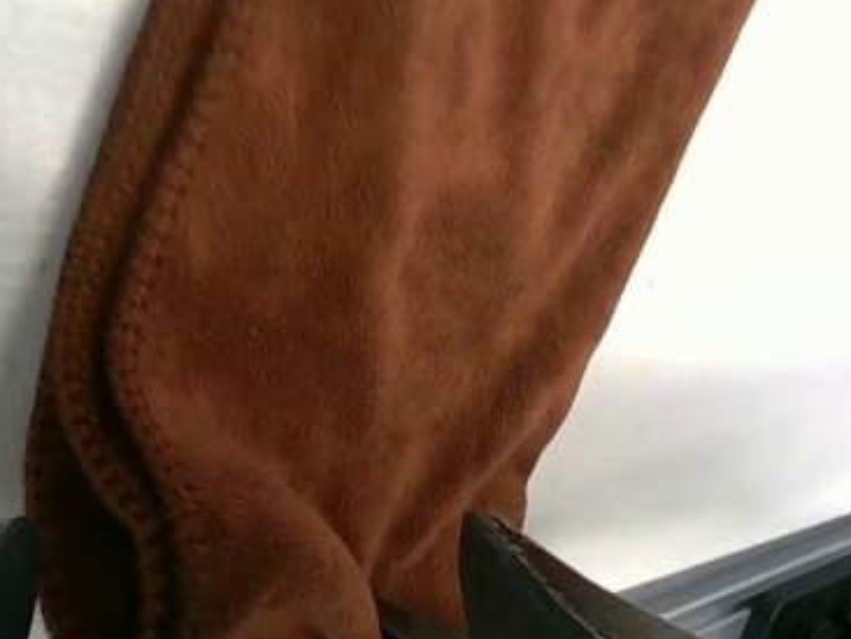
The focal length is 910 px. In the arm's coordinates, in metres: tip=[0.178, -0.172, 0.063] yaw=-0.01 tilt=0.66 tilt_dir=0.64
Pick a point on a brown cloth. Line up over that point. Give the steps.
Brown cloth: at (438, 33)
Spot straight below the gripper: (179, 453)
Offset right in the image ≈ 0.069 m
Offset up in the image ≈ 0.070 m
Image right, in the arm's axes = (cos(yaw), sin(yaw)) = (cos(-0.01), sin(-0.01)) = (1.000, -0.010)
Image up, in the arm's axes = (-sin(yaw), cos(yaw)) = (0.010, 1.000)
Move = offset right × image right + offset up × image up = 0.069 × (1.000, -0.010) + 0.070 × (0.010, 1.000) = (0.070, 0.069) m
New position = tip + move = (0.178, -0.172) + (0.070, 0.069) = (0.248, -0.103) m
Distance to move = √(0.070² + 0.069²) = 0.098 m
Lined up already (within 0.02 m)? 0.098 ≥ 0.02, so no
